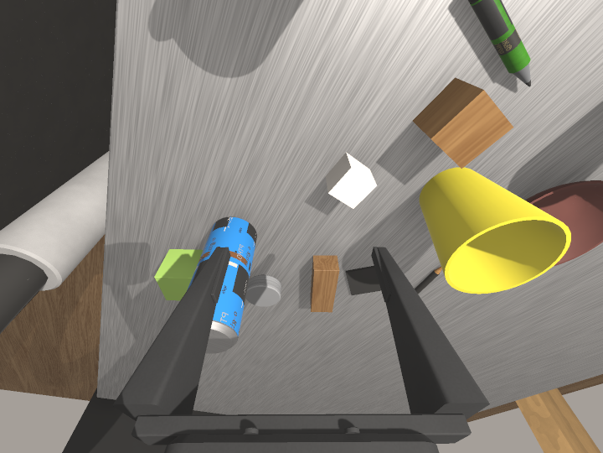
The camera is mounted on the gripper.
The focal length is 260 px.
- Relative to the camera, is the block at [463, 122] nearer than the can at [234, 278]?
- Yes
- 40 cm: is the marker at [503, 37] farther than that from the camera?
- No
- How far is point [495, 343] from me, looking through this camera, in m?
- About 0.500 m
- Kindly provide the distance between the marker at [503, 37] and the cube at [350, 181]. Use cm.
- About 14.2 cm
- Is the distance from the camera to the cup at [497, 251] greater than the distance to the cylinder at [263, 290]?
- No
